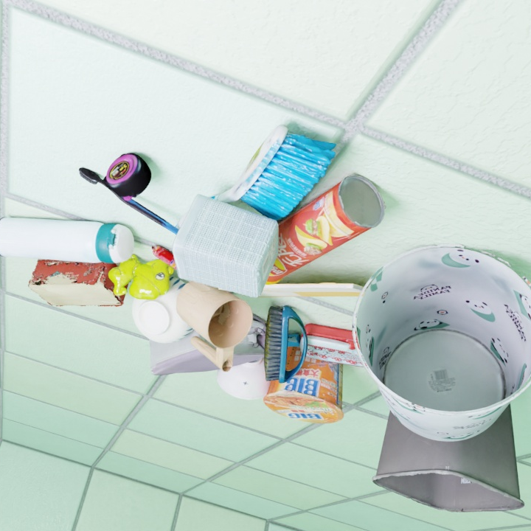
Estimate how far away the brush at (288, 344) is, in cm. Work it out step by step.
Opposite edges: (288, 306), (284, 382)
True size parallel to the image plane ≈ 13.2 cm
Size in pixels = √((288 − 284)² + (382 − 306)²) = 76 px
Focal length ≈ 680 px
Depth = focal length × true size ÷ size in pixels = 680 × 13.2 ÷ 76 = 118.1 cm
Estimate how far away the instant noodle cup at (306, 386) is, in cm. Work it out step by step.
Opposite edges: (263, 398), (341, 398)
True size parallel to the image plane ≈ 14.8 cm
Size in pixels = 341 − 263 = 78 px
Depth = focal length × true size ÷ size in pixels = 680 × 14.8 ÷ 78 = 129.0 cm
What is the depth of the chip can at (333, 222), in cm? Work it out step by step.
Opposite edges: (267, 279), (384, 212)
True size parallel to the image plane ≈ 17.6 cm
Size in pixels = √((384 − 267)² + (279 − 212)²) = 135 px
Depth = focal length × true size ÷ size in pixels = 680 × 17.6 ÷ 135 = 88.7 cm
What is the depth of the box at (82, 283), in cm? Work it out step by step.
Opposite edges: (33, 291), (122, 296)
True size parallel to the image plane ≈ 15.8 cm
Size in pixels = √((122 − 33)² + (296 − 291)²) = 89 px
Depth = focal length × true size ÷ size in pixels = 680 × 15.8 ÷ 89 = 120.7 cm
